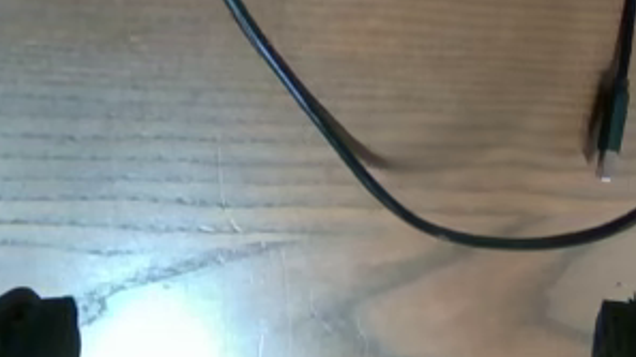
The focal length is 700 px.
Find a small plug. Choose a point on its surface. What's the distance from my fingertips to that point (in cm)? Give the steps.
Where the fingertips would meet: at (334, 333), depth ≈ 9.5 cm
Small plug: at (609, 118), depth ≈ 31.1 cm
Forward = object depth − fingertip depth = 31.1 − 9.5 = 21.6 cm
Right of the fingertips ≈ 12.1 cm
Down from the fingertips ≈ -2.0 cm
Straight-line distance = √(forward² + right² + down²) = √(21.6² + 12.1² + (-2.0)²) = 24.8 cm
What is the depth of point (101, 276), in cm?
24.5
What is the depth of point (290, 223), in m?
0.268
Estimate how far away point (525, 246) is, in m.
0.312
